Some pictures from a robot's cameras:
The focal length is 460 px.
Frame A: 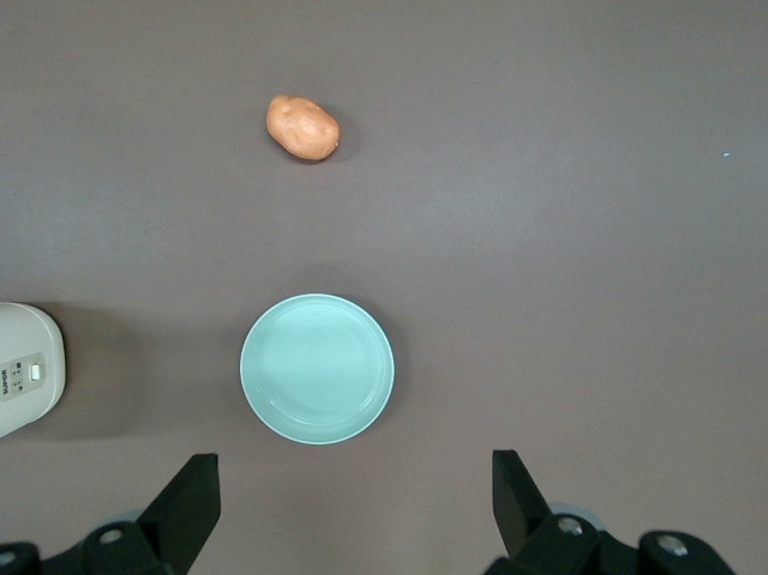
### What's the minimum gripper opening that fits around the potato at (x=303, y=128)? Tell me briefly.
Close to 9.2 cm.

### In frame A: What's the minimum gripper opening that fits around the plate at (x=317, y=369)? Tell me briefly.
Best guess: 19.9 cm.

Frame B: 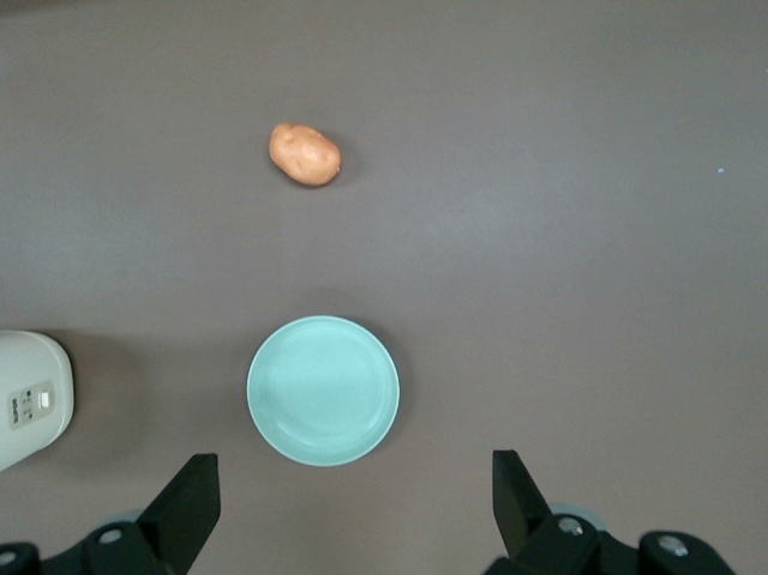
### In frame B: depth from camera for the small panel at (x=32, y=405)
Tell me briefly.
About 53.9 cm from the camera.

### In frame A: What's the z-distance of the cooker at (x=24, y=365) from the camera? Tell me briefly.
About 53.6 cm.

